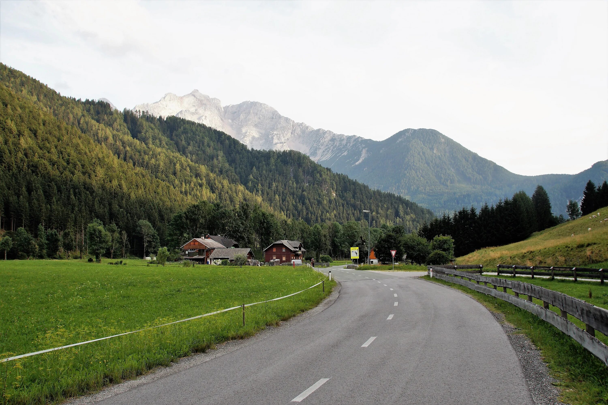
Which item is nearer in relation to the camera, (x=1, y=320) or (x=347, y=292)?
(x=1, y=320)

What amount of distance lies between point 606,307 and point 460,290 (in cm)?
1164

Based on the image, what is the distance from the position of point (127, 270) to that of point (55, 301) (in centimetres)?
3764

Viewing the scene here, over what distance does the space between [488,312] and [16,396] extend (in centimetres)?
1695

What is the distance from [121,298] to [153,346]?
15.3m

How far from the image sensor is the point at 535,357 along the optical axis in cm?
938

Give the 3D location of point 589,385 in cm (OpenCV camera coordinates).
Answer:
(533, 342, 697)

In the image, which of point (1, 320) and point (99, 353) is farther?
point (1, 320)

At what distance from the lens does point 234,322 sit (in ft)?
45.8

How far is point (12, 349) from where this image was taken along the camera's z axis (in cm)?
1130

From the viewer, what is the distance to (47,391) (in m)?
7.35

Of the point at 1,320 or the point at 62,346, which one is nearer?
the point at 62,346

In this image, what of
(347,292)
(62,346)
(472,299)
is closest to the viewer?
(62,346)

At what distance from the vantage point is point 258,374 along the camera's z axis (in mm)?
8305

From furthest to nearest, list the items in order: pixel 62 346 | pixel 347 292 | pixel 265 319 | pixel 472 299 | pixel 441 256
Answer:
pixel 441 256 → pixel 347 292 → pixel 472 299 → pixel 265 319 → pixel 62 346

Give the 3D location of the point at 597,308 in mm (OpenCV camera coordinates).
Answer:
(6323, 2280, 8031)

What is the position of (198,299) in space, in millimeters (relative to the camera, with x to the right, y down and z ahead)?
(-6490, 5983, 23062)

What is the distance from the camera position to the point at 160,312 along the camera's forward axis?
18047 mm

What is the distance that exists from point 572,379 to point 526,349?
2.65 metres

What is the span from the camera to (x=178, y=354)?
1024 cm

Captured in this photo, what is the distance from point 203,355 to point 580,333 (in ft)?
31.6

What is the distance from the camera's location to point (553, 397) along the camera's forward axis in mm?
6676

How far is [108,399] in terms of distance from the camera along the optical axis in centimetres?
721
